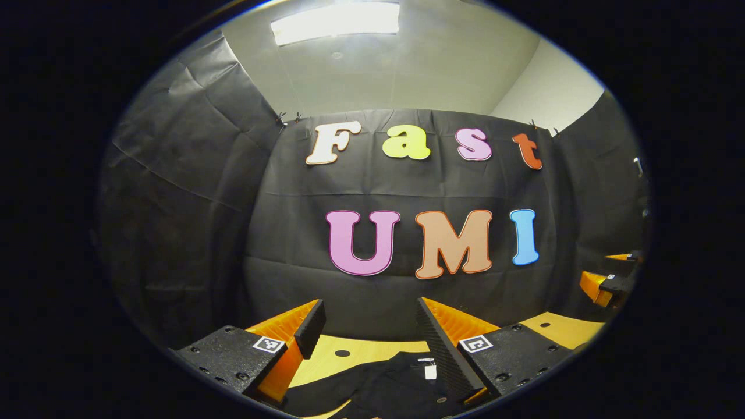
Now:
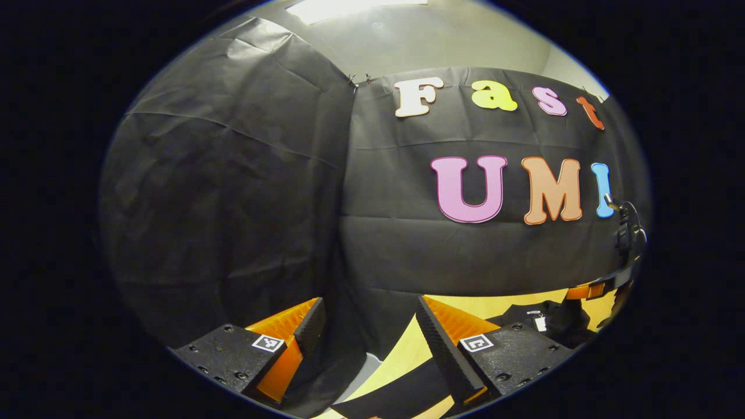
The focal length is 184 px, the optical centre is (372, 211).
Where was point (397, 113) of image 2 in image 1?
[307, 160]
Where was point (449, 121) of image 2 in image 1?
[352, 172]
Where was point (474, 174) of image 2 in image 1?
[366, 229]
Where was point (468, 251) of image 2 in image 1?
[353, 303]
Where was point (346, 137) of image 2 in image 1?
[257, 179]
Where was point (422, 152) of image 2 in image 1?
[321, 203]
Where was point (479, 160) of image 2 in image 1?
[372, 215]
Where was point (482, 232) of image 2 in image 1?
[371, 284]
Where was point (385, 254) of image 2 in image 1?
[276, 296]
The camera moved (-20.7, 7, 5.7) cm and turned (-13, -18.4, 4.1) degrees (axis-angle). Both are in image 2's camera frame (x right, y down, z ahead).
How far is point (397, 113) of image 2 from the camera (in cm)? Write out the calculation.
In image 1: (307, 160)
Lens distortion: too large to triangulate
Depth by eye ~ 80.7 cm
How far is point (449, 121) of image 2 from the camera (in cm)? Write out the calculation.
In image 1: (352, 172)
Lens distortion: too large to triangulate
Depth by eye ~ 68.6 cm
